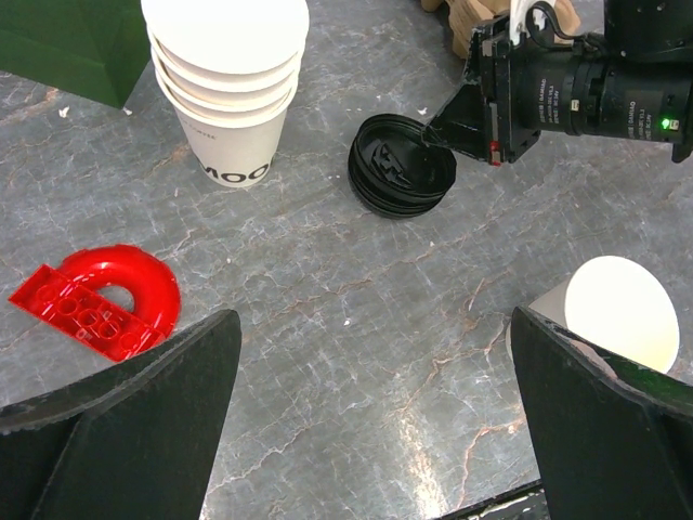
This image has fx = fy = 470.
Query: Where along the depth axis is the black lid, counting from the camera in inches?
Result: The depth is 15.8 inches.
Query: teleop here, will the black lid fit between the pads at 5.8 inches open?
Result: yes
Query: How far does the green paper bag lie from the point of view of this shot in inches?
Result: Its depth is about 13.0 inches.
